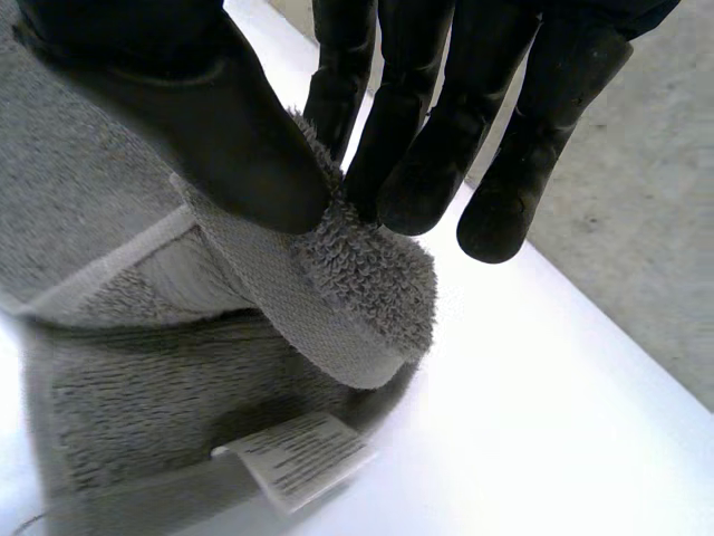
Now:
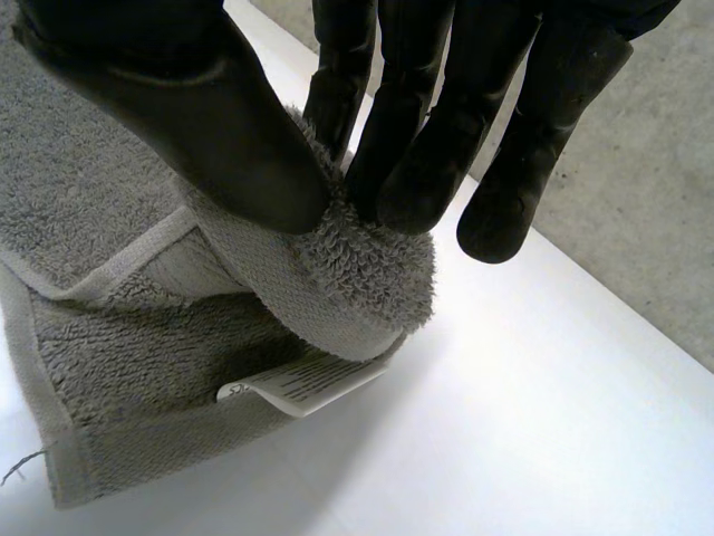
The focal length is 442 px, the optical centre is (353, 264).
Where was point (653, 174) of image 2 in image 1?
[687, 227]
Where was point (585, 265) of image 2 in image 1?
[609, 312]
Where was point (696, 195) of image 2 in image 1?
out of view
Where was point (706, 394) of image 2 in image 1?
out of view
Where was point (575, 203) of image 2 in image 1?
[603, 249]
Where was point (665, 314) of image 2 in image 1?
[692, 372]
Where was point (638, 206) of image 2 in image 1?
[670, 257]
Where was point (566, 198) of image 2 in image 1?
[594, 243]
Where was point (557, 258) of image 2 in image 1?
[580, 304]
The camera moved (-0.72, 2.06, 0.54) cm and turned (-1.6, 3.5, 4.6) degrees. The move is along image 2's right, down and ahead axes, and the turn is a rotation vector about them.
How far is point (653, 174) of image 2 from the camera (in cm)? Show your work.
Same point in image 1: (687, 227)
Lens distortion: small
With the camera's turn undone = (687, 227) rotated by (1.6, -3.5, -4.6) degrees = (643, 192)
Shift in y = 192 − 174 = 18 px
Pixels from centre = 192 − 264 = -72 px
Depth = (focal length × move down − pixels from centre × move ahead) ÷ shift = (442 × 2.06 − (-72) × 0.54) ÷ 18 = (910.52 − (-38.88)) ÷ 18 = 949.4 ÷ 18 = 52.7 cm
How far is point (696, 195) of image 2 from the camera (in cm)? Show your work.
Same point in image 1: out of view, so can't triangulate
Estimated depth ≈ 50.9 cm
